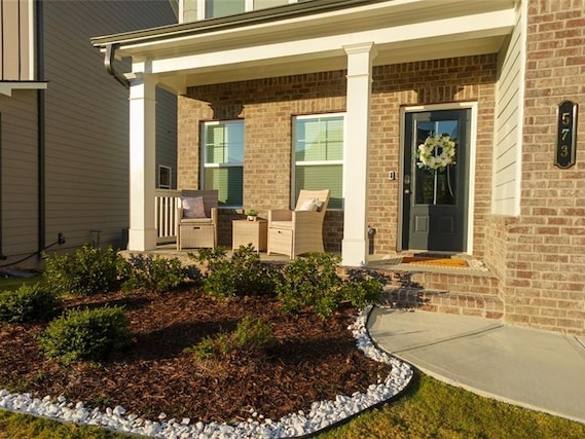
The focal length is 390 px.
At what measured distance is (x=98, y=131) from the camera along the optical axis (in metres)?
9.16

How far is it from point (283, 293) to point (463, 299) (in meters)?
1.79

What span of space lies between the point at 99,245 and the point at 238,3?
20.5 ft

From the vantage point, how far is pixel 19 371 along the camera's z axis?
2.67 metres

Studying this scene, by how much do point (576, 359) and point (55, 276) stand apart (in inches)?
197

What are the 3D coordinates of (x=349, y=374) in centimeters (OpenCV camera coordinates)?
(37, 102, 257)

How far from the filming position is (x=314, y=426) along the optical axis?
208cm

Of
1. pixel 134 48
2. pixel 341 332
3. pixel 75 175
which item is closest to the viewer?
pixel 341 332

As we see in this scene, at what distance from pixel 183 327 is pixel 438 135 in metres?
4.17

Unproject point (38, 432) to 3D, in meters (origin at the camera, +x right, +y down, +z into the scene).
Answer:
(-1.35, 1.14, 2.09)

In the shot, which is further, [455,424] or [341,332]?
[341,332]

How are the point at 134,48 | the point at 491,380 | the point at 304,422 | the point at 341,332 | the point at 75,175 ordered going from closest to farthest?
the point at 304,422 < the point at 491,380 < the point at 341,332 < the point at 134,48 < the point at 75,175

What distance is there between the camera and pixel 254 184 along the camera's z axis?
20.6 ft

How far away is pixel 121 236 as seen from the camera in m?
10.1

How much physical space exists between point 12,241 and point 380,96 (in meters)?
6.88

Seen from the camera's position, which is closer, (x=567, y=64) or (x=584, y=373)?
(x=584, y=373)

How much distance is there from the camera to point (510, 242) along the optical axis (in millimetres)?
3670

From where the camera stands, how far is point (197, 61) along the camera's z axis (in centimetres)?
524

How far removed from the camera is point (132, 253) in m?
5.33

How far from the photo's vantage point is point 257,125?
6242 millimetres

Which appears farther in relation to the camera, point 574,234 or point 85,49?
point 85,49

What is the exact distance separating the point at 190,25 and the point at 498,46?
379cm

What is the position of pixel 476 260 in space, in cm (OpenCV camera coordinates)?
(234, 52, 495)
